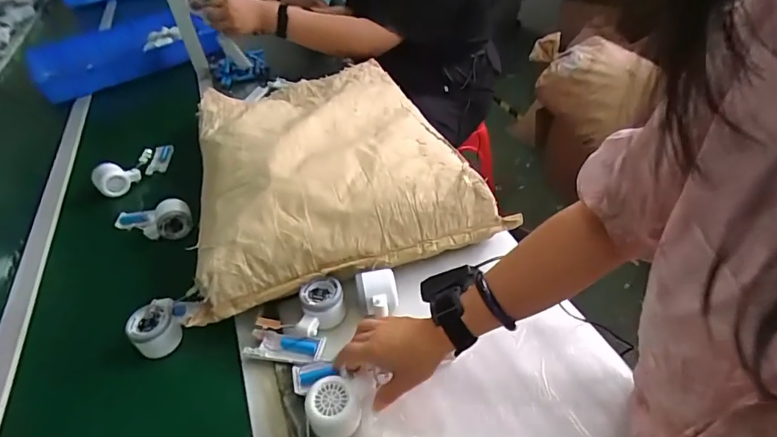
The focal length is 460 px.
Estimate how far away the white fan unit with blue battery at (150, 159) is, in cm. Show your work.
Edges: (91, 178), (174, 151)
Physical size ≈ 18.8 cm
Size in the image = √((174 − 91)² + (178 − 151)²) = 87 px
Distance from the camera = focal length × physical size / size in the image = 460 × 18.8 / 87 = 99.4 cm
